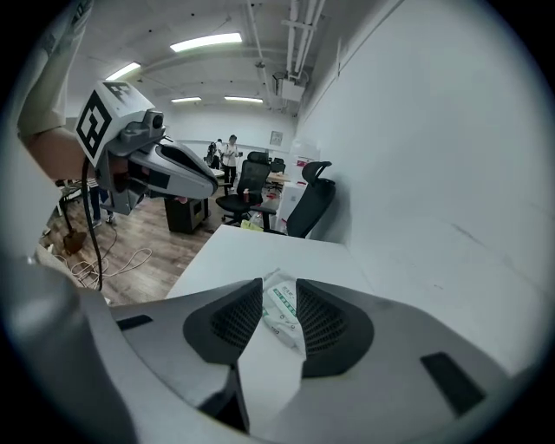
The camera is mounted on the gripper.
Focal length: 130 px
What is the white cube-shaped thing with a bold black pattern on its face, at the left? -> It is a marker cube with a black-and-white printed pattern, attached to a hand-held gripper device.
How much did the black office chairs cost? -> Can't tell from the photo.
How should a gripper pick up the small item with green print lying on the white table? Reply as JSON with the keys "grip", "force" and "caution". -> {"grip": "pinch it across its narrow side between both fingers", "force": "gentle", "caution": "avoid crushing or tearing it"}
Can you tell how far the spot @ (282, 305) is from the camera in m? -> 0.3
